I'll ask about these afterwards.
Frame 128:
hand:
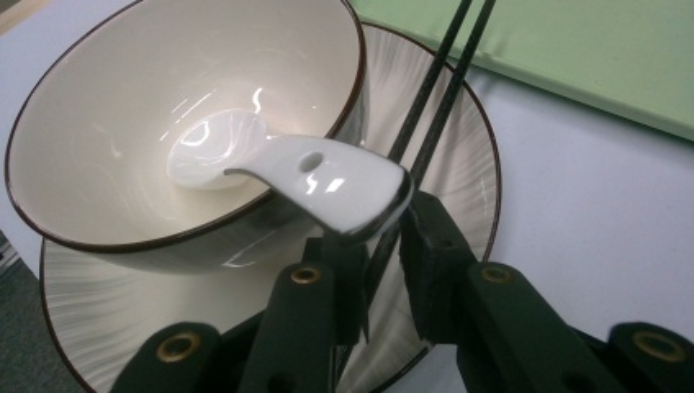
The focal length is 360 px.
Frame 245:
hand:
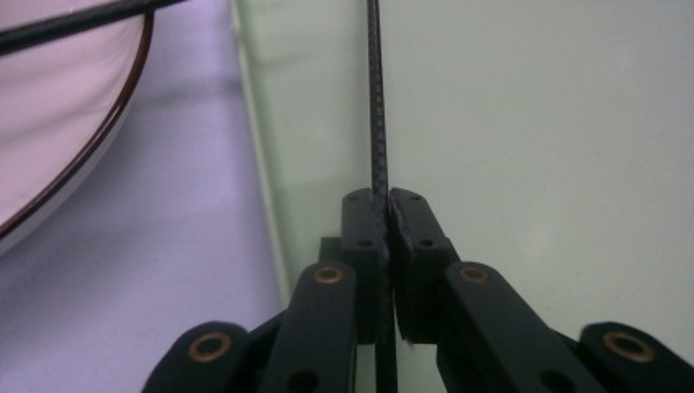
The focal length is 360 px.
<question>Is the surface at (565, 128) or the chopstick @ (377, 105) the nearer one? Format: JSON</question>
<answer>{"estimate": "chopstick @ (377, 105)"}</answer>
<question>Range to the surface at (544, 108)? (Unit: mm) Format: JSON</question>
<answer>{"estimate_mm": 164}</answer>
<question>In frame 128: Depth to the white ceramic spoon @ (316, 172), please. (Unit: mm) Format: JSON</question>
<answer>{"estimate_mm": 70}</answer>
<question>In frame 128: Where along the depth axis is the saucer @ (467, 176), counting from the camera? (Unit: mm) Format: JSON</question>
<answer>{"estimate_mm": 137}</answer>
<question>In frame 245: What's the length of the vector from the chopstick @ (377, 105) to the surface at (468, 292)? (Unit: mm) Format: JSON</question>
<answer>{"estimate_mm": 77}</answer>
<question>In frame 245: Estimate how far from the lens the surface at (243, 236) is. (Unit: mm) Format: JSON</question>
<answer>{"estimate_mm": 115}</answer>
